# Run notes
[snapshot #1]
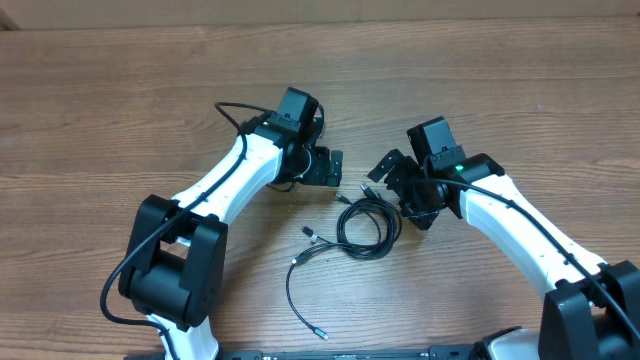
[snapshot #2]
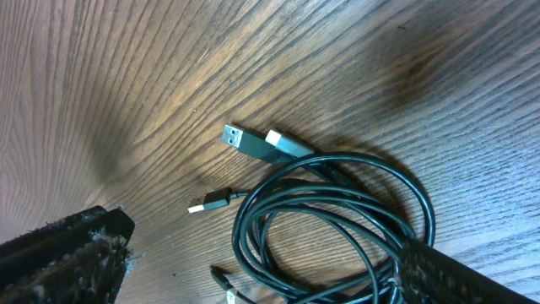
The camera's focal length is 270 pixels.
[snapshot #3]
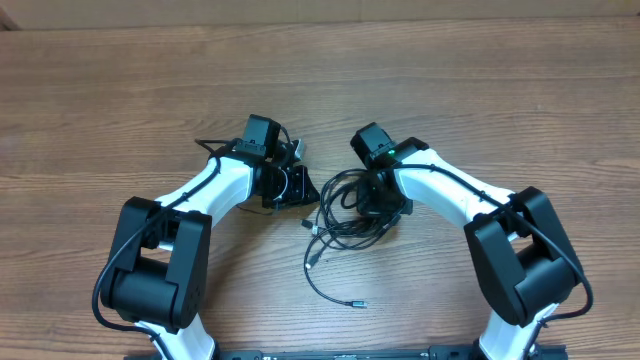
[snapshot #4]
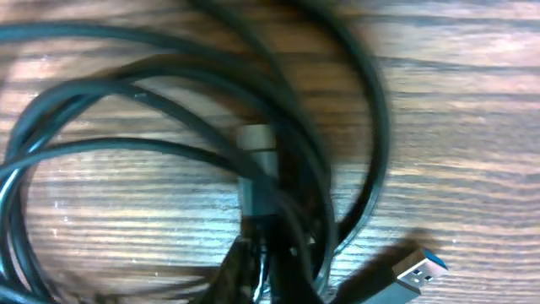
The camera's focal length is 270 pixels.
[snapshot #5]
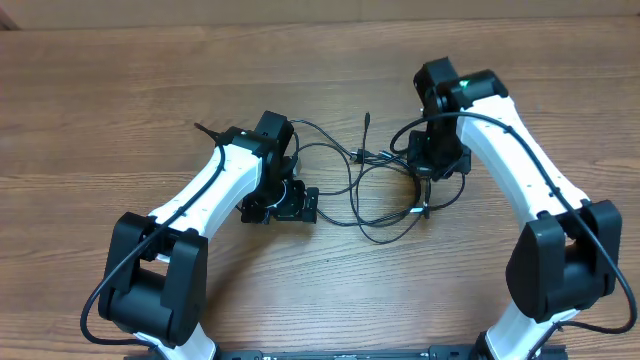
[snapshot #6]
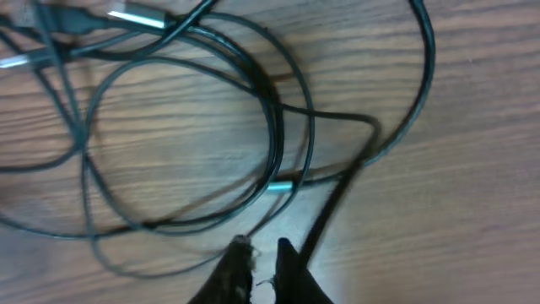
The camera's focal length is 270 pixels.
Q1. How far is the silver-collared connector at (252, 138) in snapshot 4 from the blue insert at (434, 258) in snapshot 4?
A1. 7cm

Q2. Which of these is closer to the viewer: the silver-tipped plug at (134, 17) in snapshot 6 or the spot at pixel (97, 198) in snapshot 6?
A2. the silver-tipped plug at (134, 17) in snapshot 6

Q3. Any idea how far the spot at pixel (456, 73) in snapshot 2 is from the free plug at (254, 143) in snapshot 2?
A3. 10cm

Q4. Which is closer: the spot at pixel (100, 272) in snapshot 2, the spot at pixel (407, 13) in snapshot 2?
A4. the spot at pixel (100, 272) in snapshot 2

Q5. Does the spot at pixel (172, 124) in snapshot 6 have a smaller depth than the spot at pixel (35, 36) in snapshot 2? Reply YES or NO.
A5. YES

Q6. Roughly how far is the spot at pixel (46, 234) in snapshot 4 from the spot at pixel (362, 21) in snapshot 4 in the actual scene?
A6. 13cm

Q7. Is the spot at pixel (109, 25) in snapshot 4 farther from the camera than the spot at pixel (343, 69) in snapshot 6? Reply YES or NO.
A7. NO

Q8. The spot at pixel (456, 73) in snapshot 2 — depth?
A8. 11cm

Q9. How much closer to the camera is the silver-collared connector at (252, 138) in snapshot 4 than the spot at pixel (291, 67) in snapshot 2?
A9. 6cm

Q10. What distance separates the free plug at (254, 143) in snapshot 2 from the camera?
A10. 16cm

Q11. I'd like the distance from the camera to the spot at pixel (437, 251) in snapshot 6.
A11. 23cm

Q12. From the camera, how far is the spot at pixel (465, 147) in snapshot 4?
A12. 8cm

